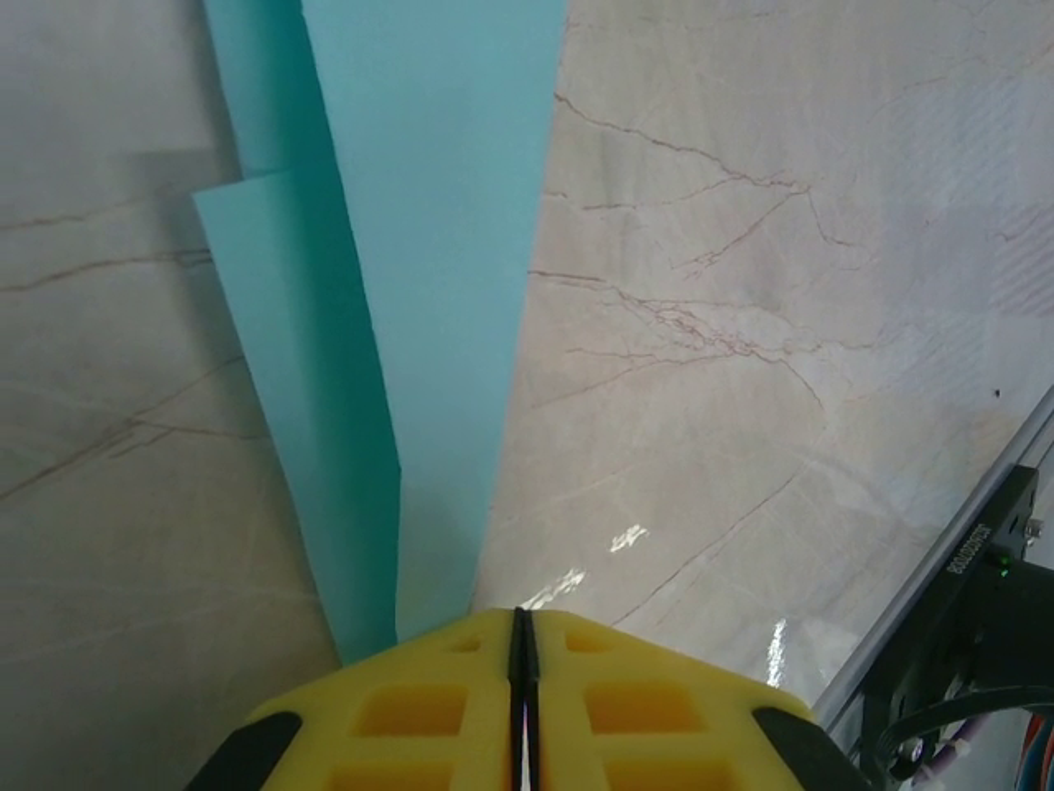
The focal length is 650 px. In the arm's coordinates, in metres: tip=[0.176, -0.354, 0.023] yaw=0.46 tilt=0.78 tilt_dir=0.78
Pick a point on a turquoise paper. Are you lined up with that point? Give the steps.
Turquoise paper: pixel (437, 89)
Going straight down, the gripper lands at: (489, 622)
Offset right in the picture ≈ -0.010 m
Offset up in the picture ≈ 0.072 m
Picture right, in the arm's axes = (cos(yaw), sin(yaw)) = (cos(0.46), sin(0.46)) = (0.896, 0.444)
Picture up, in the arm's axes = (-sin(yaw), cos(yaw)) = (-0.444, 0.896)
Move = offset right · picture right + offset up · picture up = -0.010 · (0.896, 0.444) + 0.072 · (-0.444, 0.896) = (-0.041, 0.060) m
Target = tip + move = (0.176, -0.354) + (-0.041, 0.060) = (0.135, -0.294) m
Distance to move = √((-0.041)² + 0.060²) = 0.073 m
Lined up (within 0.02 m)? 0.073 ≥ 0.02, so no
